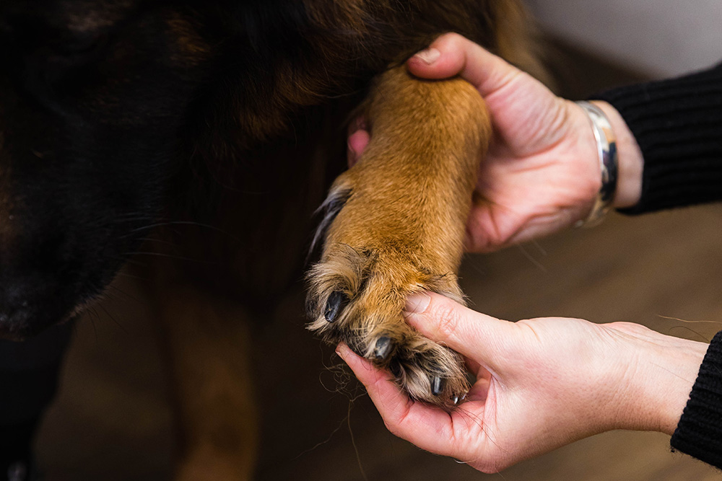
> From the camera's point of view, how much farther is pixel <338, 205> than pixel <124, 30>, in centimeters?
6.5 cm
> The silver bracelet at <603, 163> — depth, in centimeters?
50.6 cm
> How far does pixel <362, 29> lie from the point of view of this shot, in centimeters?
40.7 cm
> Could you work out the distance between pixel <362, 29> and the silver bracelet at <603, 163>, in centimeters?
16.7 cm
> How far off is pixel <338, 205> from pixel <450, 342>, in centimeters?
9.2 cm
